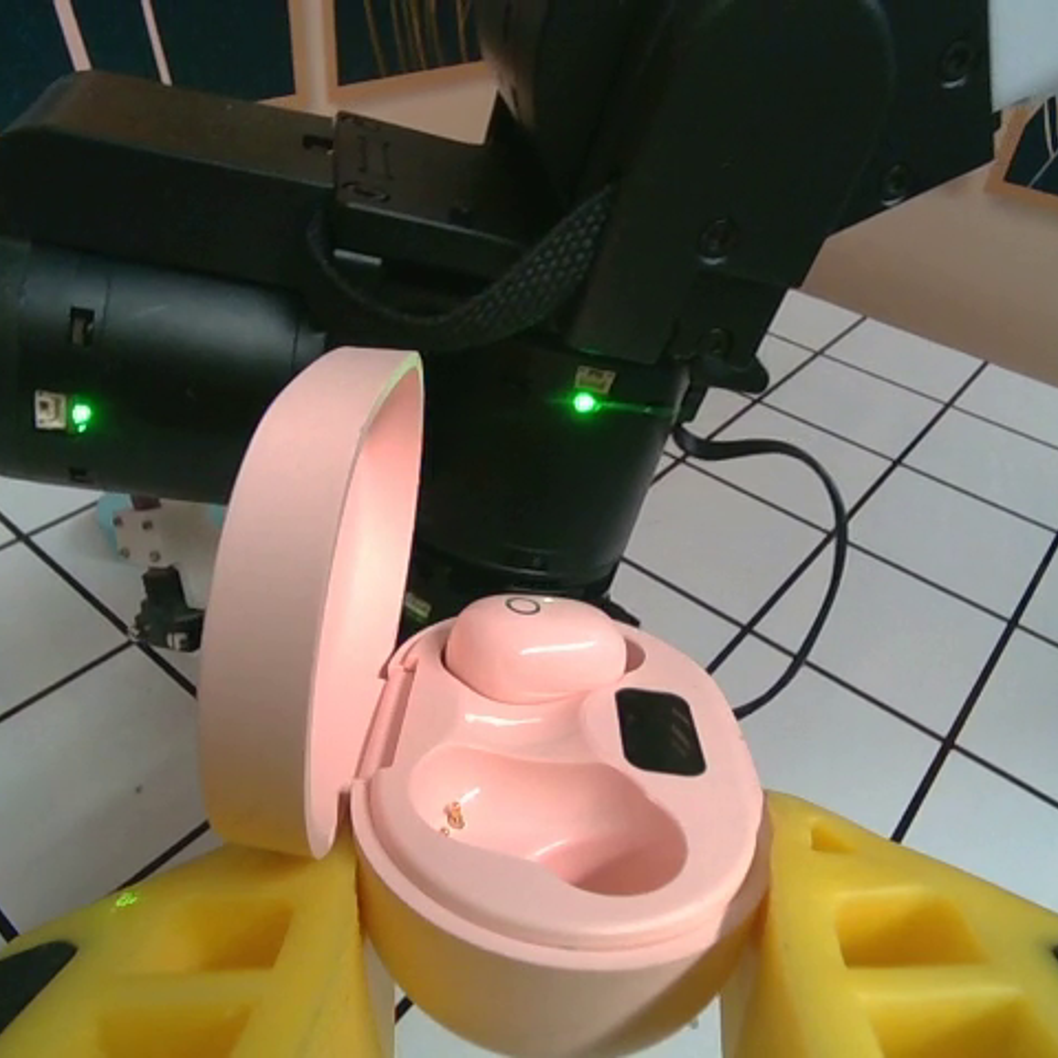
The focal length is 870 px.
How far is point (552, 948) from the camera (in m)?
0.066
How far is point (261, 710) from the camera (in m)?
0.062
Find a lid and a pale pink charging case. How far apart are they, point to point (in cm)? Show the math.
Lid: pixel (316, 538), depth: about 6.3 cm
Pale pink charging case: pixel (563, 893), depth: about 6.9 cm
Gap in the image plane: about 3.3 cm
Depth gap = 6.9 - 6.3 = 0.6 cm
Straight-line distance = sqrt(gap in the image plane^2 + depth gap^2) = sqrt(3.3^2 + 0.6^2) = 3.4 cm
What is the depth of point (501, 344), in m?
0.151
